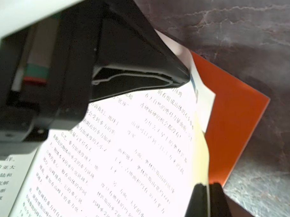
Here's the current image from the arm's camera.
**Question:** Need to know the nearer one: the surface at [86, 141] or the surface at [211, 59].
**Answer:** surface at [211, 59]

**Question:** the surface at [214, 188] further from lens than the surface at [137, 48]
Return a boolean.
**Answer:** False

**Question:** the surface at [50, 151] vs the surface at [178, 160], which is further away
**Answer:** surface at [50, 151]

**Question:** How far off is the surface at [54, 167] from whoever took this picture, in m? Just the number.
**Answer:** 0.256

**Question:** distance the surface at [50, 151] and the surface at [178, 160]
[m] Just the number.
**Answer:** 0.146

**Question:** Distance of the surface at [214, 188] relative to the surface at [86, 141], in m? Just the number.
**Answer:** 0.163

